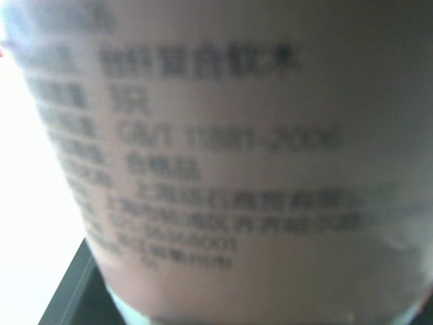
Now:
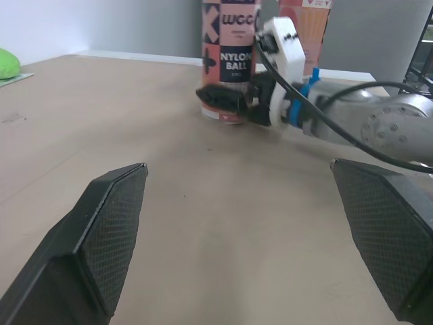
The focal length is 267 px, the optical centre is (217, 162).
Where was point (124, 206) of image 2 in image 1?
on the gripper
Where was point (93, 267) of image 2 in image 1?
on the gripper
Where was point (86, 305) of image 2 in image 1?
on the gripper
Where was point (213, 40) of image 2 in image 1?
out of view
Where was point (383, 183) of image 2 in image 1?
on the gripper
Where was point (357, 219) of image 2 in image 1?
on the gripper
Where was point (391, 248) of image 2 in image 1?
on the gripper
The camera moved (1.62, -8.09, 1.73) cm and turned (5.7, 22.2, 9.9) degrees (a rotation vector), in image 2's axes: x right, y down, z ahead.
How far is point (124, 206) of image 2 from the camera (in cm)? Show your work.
Same point in image 1: it moves with the camera, so can't triangulate
Depth ≈ 7.8 cm
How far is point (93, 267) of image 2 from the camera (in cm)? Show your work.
Same point in image 1: it moves with the camera, so can't triangulate
Depth ≈ 6.0 cm
